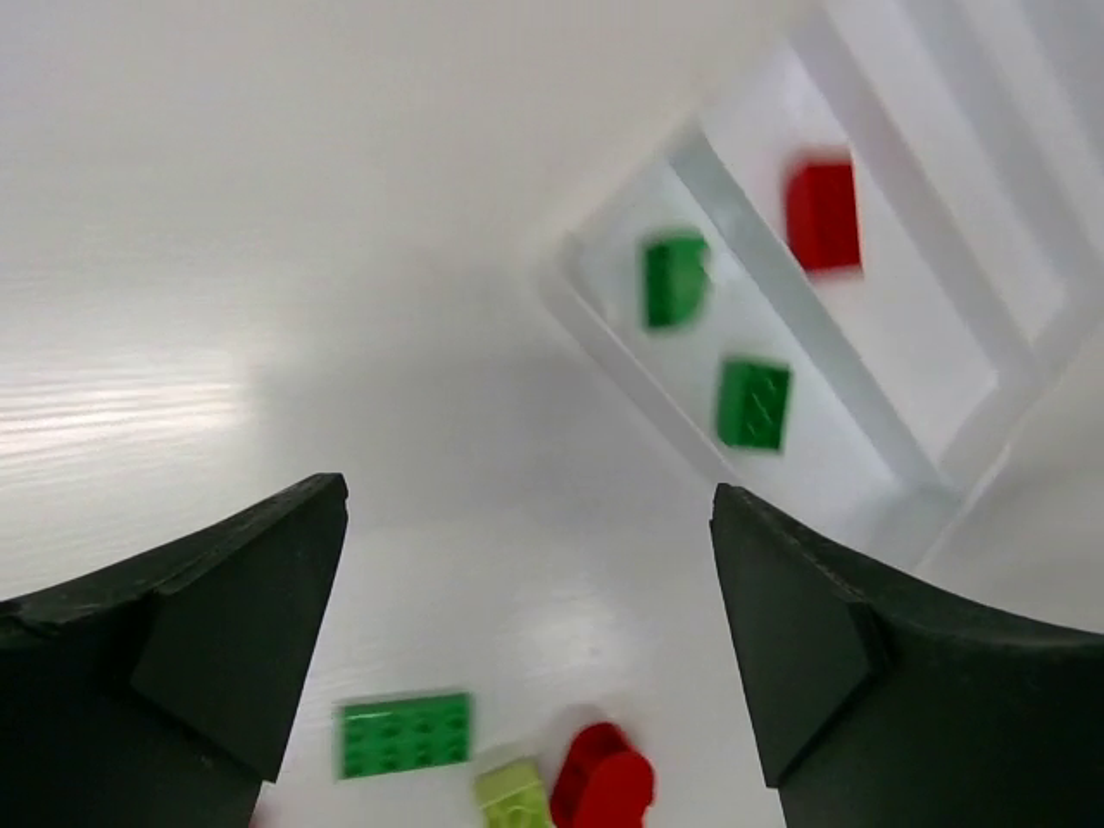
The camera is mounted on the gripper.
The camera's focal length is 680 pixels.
Measured end to end, the green brick at (411, 733) is approximately 0.060 m.
The real-world width of the green brick at (411, 733) is close to 0.034 m.
Looking through the camera, the lime square brick at (511, 797) is about 0.335 m away.
Looking through the camera, the green brick at (411, 733) is about 0.328 m away.
